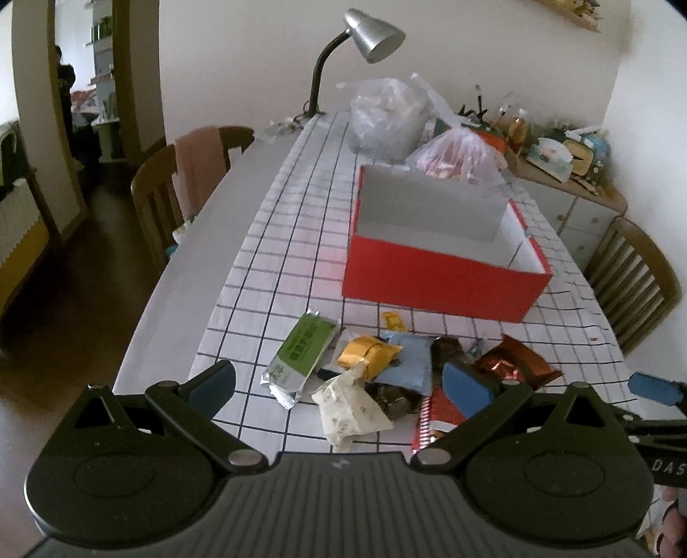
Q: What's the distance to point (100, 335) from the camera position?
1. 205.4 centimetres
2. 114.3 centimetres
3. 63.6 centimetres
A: 2
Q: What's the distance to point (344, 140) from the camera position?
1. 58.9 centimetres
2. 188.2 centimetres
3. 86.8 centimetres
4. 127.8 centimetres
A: 3
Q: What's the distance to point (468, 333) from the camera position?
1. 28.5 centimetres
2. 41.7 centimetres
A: 2
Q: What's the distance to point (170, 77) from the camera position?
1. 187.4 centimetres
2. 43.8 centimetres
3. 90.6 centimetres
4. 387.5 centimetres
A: 3
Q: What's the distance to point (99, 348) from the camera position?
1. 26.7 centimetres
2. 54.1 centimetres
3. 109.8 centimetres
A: 3
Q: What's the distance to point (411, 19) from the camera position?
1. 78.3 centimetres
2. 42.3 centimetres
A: 1
